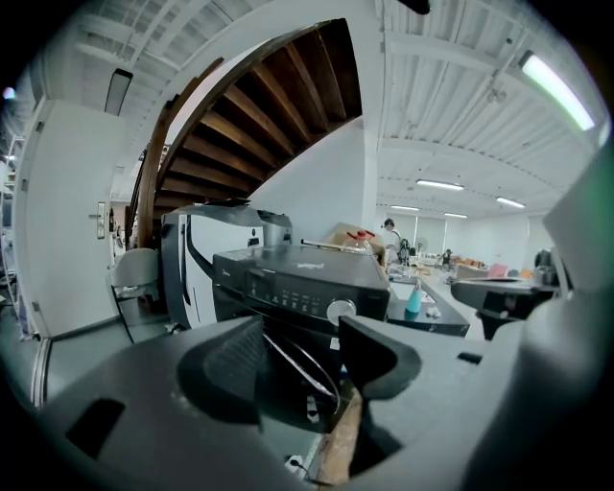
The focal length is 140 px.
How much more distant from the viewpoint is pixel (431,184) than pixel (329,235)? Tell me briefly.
Relative to the camera, pixel (431,184) is deeper than pixel (329,235) by 0.74 meters.

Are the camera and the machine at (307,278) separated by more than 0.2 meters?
yep

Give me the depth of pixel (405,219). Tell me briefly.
The distance between the lens and pixel (405,219) is 5.25 meters.

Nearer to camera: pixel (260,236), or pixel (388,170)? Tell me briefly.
Checking pixel (260,236) against pixel (388,170), the one with less depth is pixel (260,236).

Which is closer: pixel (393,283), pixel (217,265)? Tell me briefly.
For pixel (393,283) versus pixel (217,265), closer to the camera is pixel (217,265).

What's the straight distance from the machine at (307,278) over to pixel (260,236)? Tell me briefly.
The real-world distance between the machine at (307,278) and pixel (260,236) is approximately 0.78 meters.

